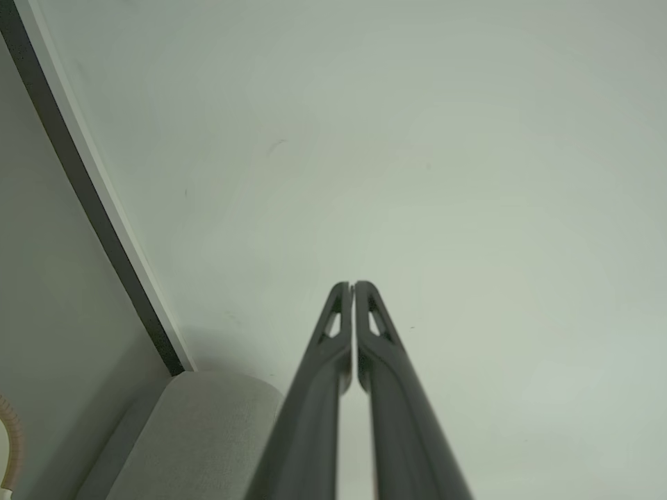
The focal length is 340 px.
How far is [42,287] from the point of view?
1.775ft

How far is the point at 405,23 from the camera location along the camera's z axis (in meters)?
0.457

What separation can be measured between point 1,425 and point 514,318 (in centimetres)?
82.6

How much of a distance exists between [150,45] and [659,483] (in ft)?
6.200

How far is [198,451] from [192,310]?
0.988 ft

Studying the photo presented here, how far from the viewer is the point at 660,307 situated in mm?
668

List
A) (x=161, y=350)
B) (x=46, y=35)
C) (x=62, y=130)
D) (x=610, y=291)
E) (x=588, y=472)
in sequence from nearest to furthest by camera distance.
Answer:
(x=46, y=35), (x=62, y=130), (x=610, y=291), (x=161, y=350), (x=588, y=472)

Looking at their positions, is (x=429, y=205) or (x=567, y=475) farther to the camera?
(x=567, y=475)

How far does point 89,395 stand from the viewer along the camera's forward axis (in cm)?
61.1

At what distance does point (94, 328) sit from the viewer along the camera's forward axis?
63.8 centimetres

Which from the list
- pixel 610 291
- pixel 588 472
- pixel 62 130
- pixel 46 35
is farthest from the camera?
pixel 588 472

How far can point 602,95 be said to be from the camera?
483 millimetres

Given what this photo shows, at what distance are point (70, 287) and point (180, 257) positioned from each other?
0.187 meters

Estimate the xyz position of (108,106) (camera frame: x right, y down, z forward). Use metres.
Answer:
(-0.350, -0.224, 0.536)

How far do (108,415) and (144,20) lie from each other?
2.269 ft

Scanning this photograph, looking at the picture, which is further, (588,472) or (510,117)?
(588,472)

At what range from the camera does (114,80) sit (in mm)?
515

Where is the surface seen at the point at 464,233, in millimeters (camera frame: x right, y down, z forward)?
(240, -30, 615)

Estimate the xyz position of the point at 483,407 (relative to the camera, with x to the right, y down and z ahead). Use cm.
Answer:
(40.3, 42.3, 87.2)

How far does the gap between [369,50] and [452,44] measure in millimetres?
115

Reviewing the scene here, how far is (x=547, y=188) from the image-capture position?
0.561 metres

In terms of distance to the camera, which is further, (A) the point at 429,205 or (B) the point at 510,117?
(A) the point at 429,205

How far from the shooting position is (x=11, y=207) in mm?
498
